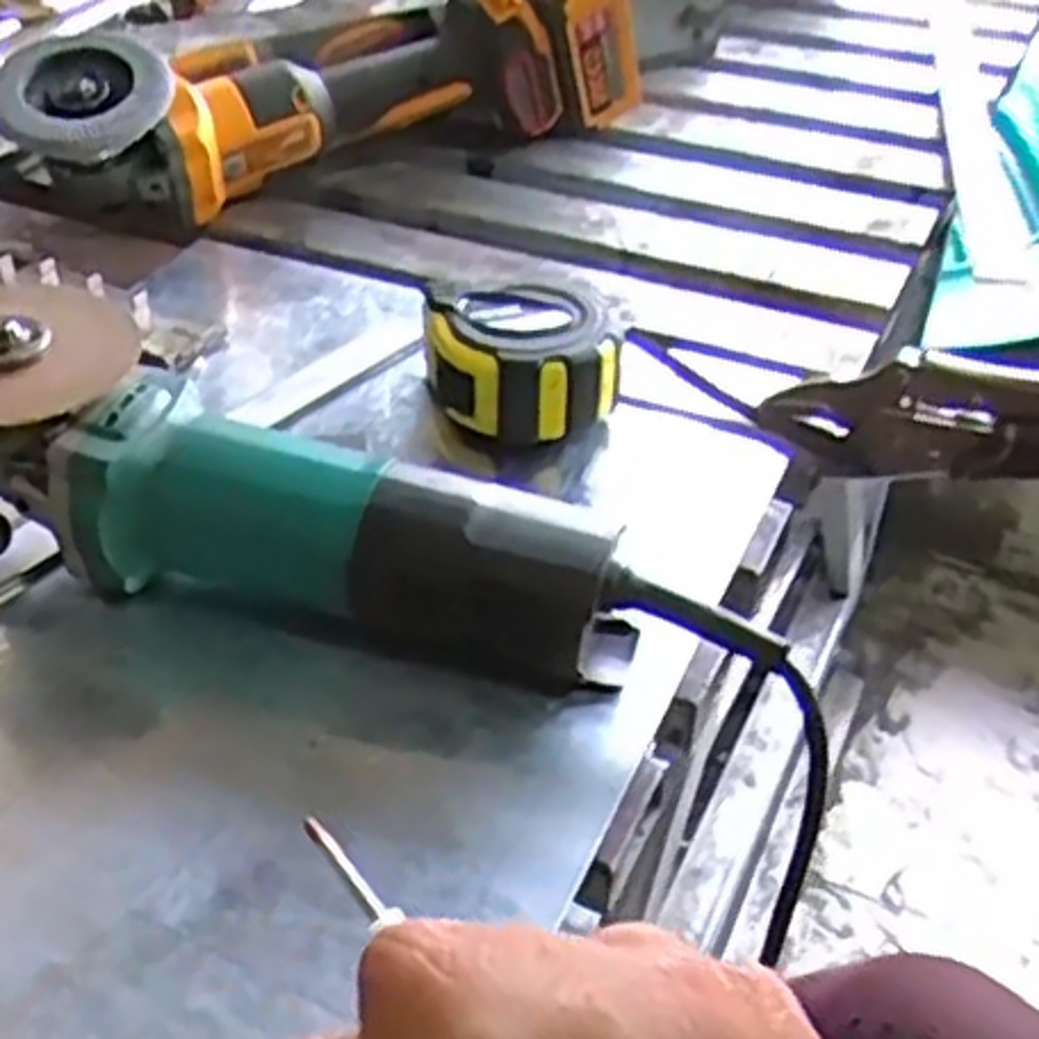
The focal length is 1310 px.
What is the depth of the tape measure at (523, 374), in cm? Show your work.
Opposite edges: (426, 364), (620, 364)
True size ≈ 8.5 cm
Apparent size = 620 - 426 = 194 px
Depth = focal length * true size / apparent size = 1310 * 8.5 / 194 = 57.4 cm
